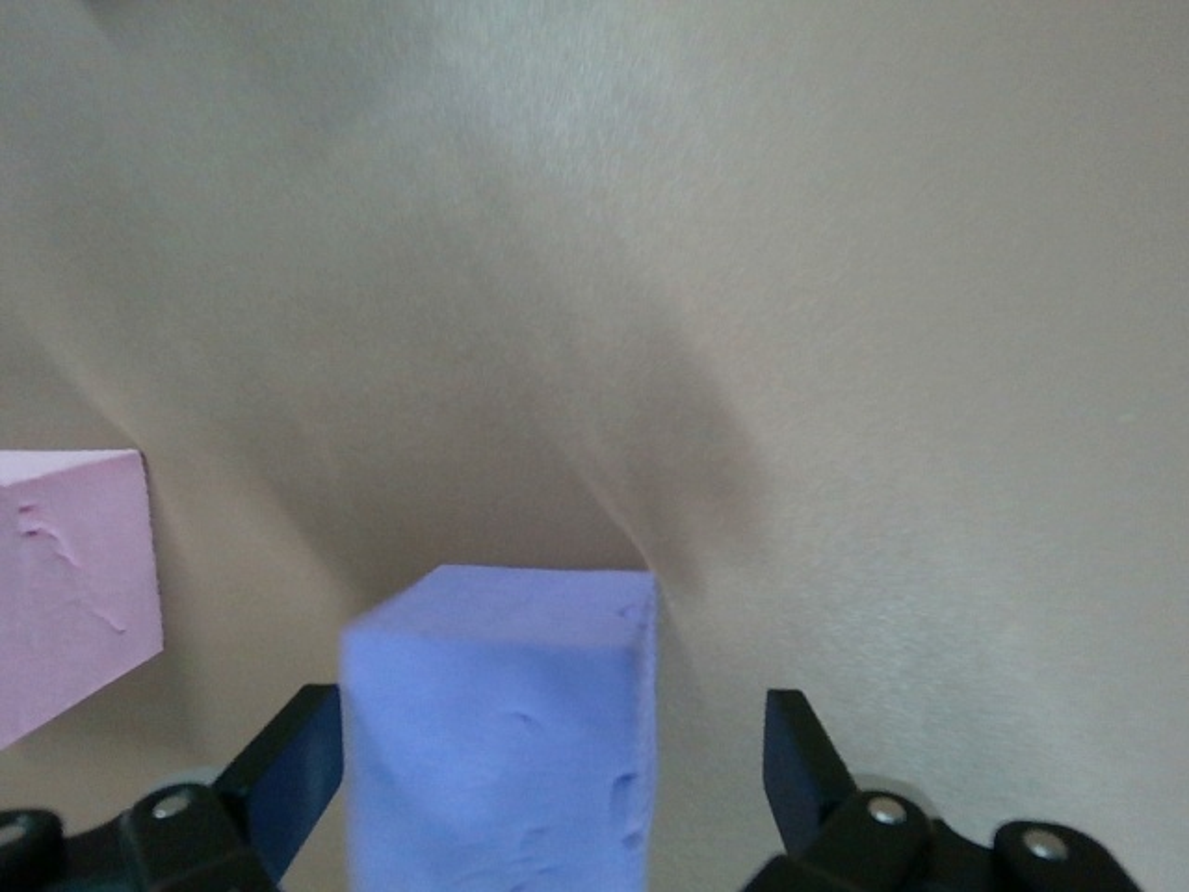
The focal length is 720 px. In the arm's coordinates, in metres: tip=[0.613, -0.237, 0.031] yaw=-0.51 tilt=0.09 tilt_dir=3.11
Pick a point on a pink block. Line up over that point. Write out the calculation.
Pink block: pixel (67, 577)
Where the gripper would land: (555, 726)
Offset right in the picture: about -0.123 m
Offset up in the picture: about 0.032 m
Picture right, in the arm's axes = (cos(yaw), sin(yaw)) = (cos(-0.51), sin(-0.51)) = (0.873, -0.488)
Picture up, in the arm's axes = (-sin(yaw), cos(yaw)) = (0.488, 0.873)
Move = offset right * picture right + offset up * picture up = -0.123 * (0.873, -0.488) + 0.032 * (0.488, 0.873) = (-0.092, 0.088) m
Target = tip + move = (0.613, -0.237) + (-0.092, 0.088) = (0.521, -0.149) m
Distance to move = sqrt((-0.092)^2 + 0.088^2) = 0.127 m
Lined up to begin with (within 0.02 m)? 0.127 >= 0.02, so no
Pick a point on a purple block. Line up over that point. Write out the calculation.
Purple block: pixel (504, 723)
Where the gripper would land: (555, 726)
Offset right in the picture: about -0.007 m
Offset up in the picture: about 0.012 m
Picture right, in the arm's axes = (cos(yaw), sin(yaw)) = (cos(-0.51), sin(-0.51)) = (0.873, -0.488)
Picture up, in the arm's axes = (-sin(yaw), cos(yaw)) = (0.488, 0.873)
Move = offset right * picture right + offset up * picture up = -0.007 * (0.873, -0.488) + 0.012 * (0.488, 0.873) = (0.000, 0.014) m
Target = tip + move = (0.613, -0.237) + (0.000, 0.014) = (0.613, -0.223) m
Distance to move = sqrt(0.000^2 + 0.014^2) = 0.014 m
Lined up to begin with (within 0.02 m)? 0.014 < 0.02, so yes
